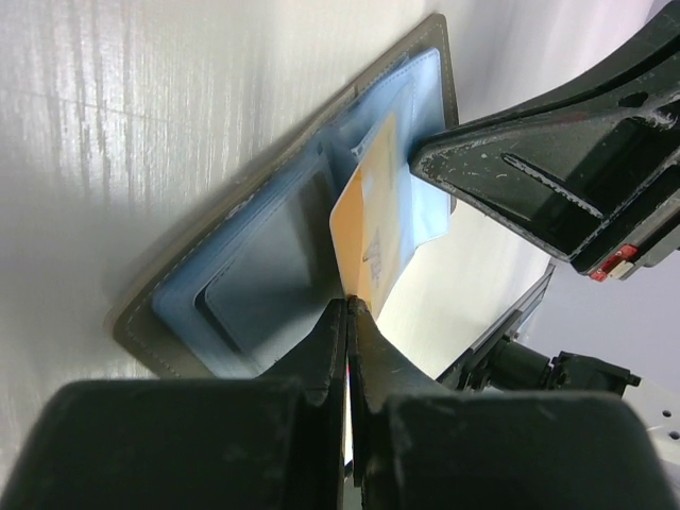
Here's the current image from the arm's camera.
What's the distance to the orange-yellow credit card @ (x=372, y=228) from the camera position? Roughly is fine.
6 inches
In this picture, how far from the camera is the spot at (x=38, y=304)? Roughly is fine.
3 inches
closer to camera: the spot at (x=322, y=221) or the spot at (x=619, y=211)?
the spot at (x=322, y=221)
